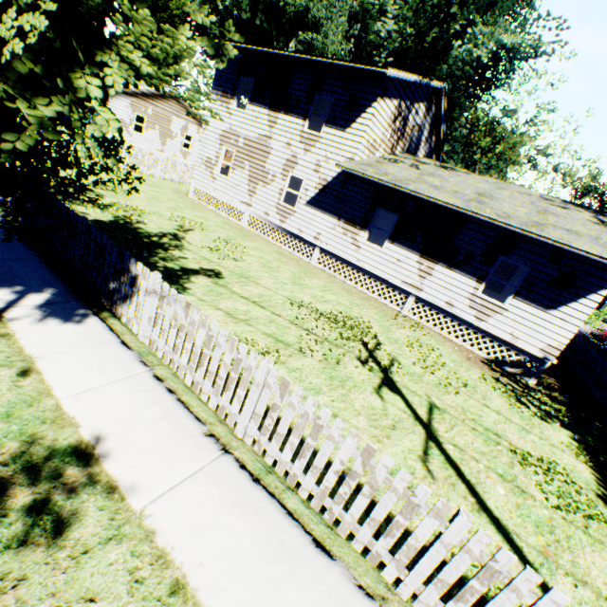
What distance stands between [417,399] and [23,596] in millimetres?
6651

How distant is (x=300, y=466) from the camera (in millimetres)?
3662

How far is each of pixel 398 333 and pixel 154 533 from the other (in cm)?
916

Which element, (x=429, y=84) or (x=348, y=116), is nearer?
(x=348, y=116)

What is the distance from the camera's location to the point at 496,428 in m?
7.09

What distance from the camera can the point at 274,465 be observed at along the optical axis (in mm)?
4035

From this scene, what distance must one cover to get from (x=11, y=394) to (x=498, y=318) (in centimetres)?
1294

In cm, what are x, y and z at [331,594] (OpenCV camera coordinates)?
(27, 276, 288)

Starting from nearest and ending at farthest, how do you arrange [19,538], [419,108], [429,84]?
1. [19,538]
2. [429,84]
3. [419,108]

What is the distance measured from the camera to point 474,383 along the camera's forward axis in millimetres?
9016

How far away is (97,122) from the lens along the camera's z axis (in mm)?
2270

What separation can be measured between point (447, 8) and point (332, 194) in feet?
57.5

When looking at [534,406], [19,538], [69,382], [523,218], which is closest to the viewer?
[19,538]

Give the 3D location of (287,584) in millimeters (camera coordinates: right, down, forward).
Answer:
(-146, 2619, 2826)

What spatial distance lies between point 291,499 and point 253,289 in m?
6.51

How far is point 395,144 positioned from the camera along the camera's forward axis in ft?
51.4

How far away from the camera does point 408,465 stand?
495 cm

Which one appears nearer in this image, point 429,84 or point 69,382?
point 69,382

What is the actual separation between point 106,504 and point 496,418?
816cm

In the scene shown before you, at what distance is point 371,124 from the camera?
42.4ft

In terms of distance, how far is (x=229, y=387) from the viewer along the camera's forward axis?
418cm

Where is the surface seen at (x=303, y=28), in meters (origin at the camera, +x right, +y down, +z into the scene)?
(0.04, -23.07, 25.50)

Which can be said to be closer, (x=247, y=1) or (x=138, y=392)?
(x=138, y=392)
